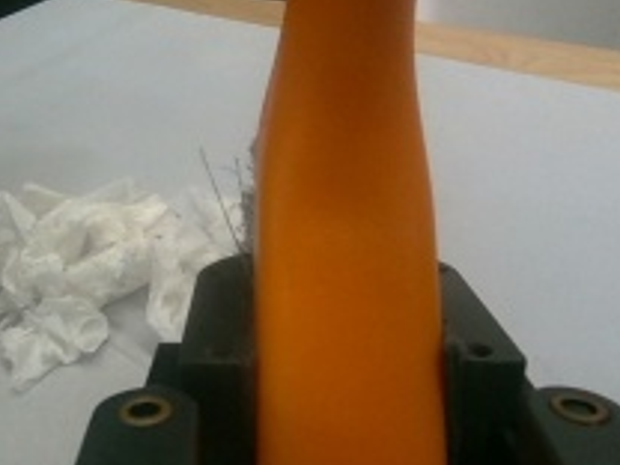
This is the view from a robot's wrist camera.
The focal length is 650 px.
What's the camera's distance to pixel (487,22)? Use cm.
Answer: Approx. 178.8 cm.
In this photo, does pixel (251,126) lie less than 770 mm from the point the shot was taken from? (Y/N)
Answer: Y.
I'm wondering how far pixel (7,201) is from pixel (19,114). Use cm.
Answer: Approx. 20.1 cm.
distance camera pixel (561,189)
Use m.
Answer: Approx. 0.321 m.
